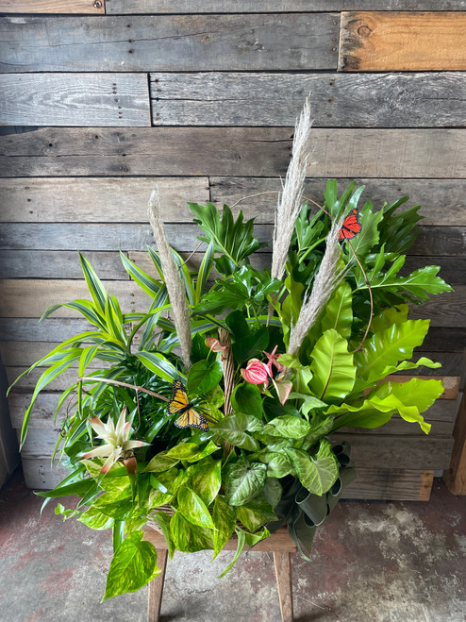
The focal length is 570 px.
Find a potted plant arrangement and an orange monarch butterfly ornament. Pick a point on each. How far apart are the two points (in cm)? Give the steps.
Potted plant arrangement: pixel (241, 374), depth ≈ 101.8 cm
Orange monarch butterfly ornament: pixel (185, 410), depth ≈ 93.6 cm
Difference across the image ≈ 10.5 cm
Depth difference = 101.8 − 93.6 = 8.2 cm
Distance = √(difference across the image² + depth difference²) = √(10.5² + 8.2²) = 13.3 cm
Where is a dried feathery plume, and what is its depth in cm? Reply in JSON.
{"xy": [291, 193], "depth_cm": 92.0}
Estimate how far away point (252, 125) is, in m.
1.220
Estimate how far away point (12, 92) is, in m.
1.219
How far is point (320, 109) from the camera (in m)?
1.204
